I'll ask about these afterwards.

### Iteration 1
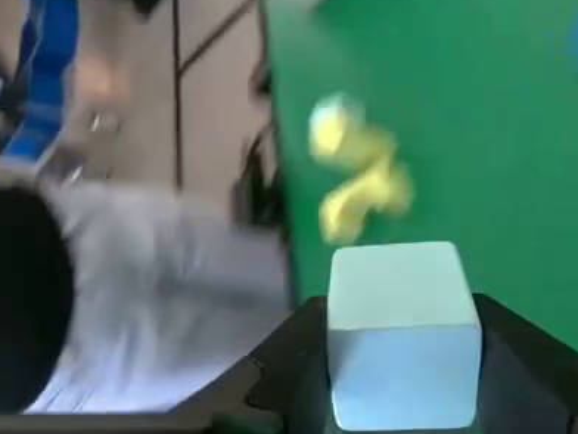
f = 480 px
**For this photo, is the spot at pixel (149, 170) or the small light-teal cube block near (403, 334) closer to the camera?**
small light-teal cube block near (403, 334)

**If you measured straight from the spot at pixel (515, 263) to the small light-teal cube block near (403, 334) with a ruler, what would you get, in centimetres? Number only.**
21.9

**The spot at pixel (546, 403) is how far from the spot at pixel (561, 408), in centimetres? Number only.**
0.4


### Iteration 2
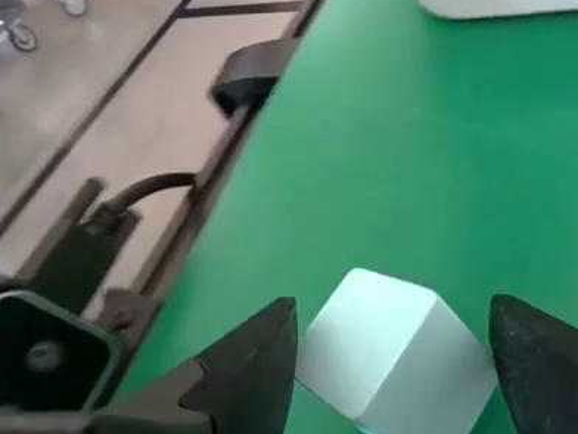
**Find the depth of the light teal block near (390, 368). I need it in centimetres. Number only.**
8.7


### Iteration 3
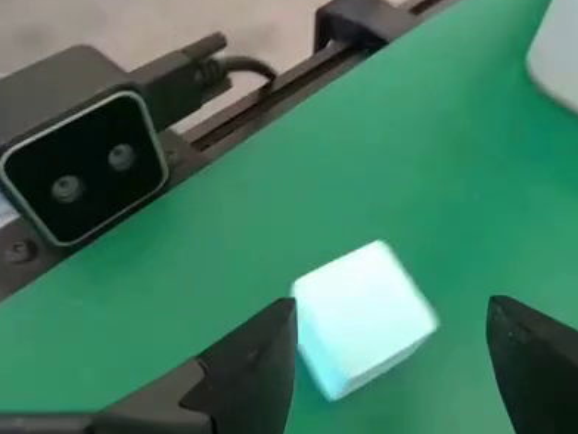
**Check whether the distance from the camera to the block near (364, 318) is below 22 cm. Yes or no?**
Yes.

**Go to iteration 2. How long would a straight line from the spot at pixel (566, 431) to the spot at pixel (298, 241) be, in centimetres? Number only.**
9.1

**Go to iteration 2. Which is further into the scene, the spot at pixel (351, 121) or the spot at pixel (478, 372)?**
spot at pixel (351, 121)

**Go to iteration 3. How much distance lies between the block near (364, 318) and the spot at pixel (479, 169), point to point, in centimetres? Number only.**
10.2

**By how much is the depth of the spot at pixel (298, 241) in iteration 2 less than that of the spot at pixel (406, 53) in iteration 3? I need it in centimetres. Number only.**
8.2

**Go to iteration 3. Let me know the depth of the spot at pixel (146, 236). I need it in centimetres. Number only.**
17.1

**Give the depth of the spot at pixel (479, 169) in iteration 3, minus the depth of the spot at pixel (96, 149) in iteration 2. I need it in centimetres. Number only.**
-130.6

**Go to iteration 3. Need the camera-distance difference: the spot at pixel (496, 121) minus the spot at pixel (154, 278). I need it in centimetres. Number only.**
4.4

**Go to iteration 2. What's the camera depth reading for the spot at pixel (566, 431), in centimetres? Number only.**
6.8

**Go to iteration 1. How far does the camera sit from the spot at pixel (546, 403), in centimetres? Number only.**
6.0

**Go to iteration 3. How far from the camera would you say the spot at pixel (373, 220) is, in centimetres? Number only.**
17.8

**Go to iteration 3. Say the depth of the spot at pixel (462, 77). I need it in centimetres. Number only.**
22.2

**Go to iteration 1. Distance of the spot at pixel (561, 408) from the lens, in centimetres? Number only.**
5.7

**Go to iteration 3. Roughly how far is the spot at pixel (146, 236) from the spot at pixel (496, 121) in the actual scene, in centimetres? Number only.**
15.5

